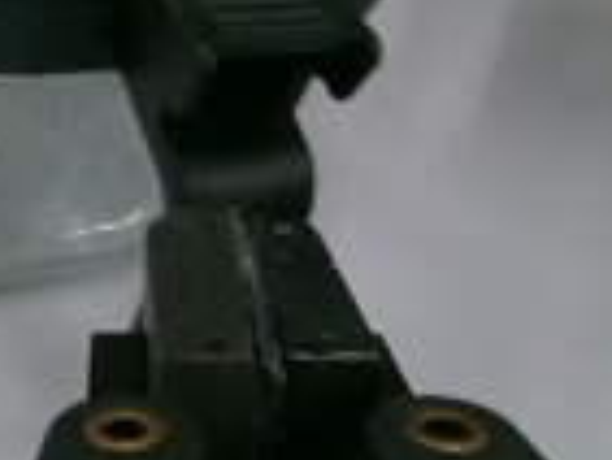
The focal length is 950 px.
> Taking depth into account, what's the distance between the lid latch at column 249, row 93 and the spot at column 549, row 275?
~15.0 cm
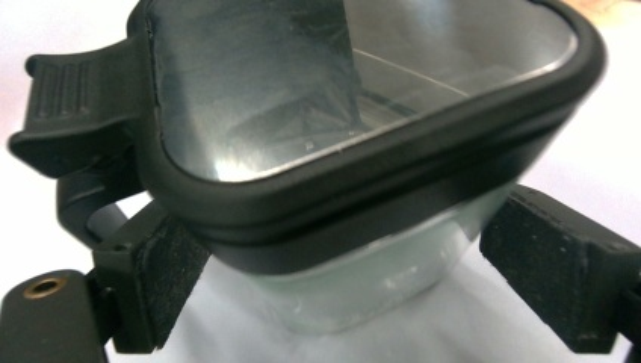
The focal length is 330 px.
> Taking depth into account, what's the distance between the spot at column 479, row 330 and the spot at column 182, row 339?
~10.0 cm
